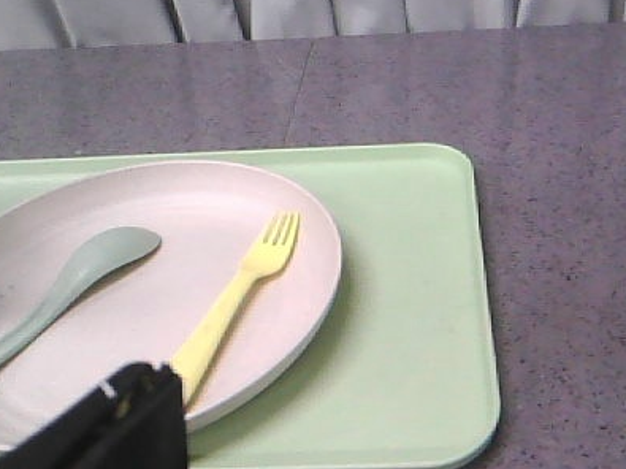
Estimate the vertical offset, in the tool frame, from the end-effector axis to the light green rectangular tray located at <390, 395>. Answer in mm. down by 149 mm
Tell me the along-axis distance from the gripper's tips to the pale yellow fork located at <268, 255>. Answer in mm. ~315 mm
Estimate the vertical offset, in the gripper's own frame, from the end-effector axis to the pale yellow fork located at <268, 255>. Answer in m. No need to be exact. down by 0.12 m
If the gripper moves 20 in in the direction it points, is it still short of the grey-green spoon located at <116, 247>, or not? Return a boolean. false
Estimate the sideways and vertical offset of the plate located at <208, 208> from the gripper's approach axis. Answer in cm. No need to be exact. left by 13 cm / down by 11 cm
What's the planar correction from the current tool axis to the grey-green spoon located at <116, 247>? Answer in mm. left by 173 mm / down by 115 mm
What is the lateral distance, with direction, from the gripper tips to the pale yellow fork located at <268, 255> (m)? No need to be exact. left by 0.08 m
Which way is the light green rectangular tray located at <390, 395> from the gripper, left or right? left
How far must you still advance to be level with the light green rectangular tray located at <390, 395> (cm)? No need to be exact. ~22 cm
